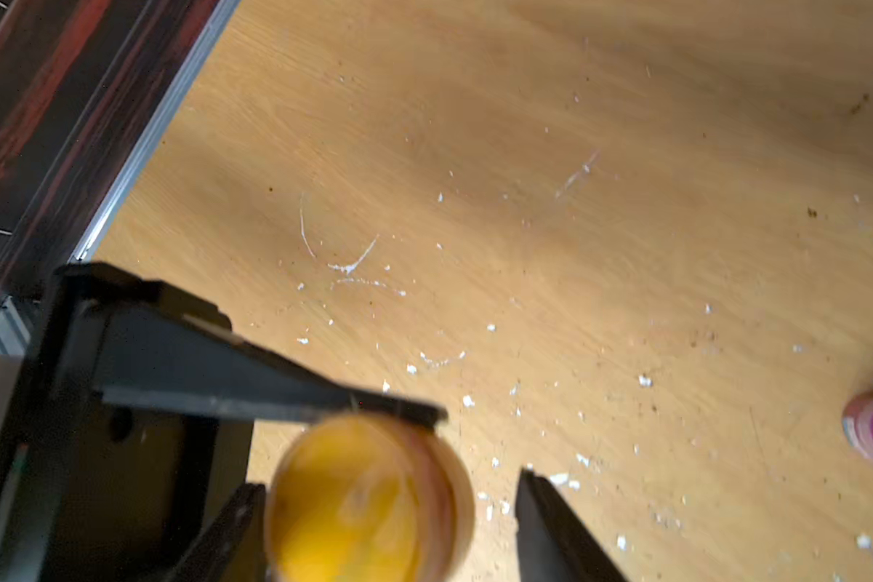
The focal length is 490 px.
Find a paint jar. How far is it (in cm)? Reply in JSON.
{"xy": [363, 540], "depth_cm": 8.0}
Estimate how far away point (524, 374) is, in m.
0.340
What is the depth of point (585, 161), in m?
0.356
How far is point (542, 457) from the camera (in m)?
0.324
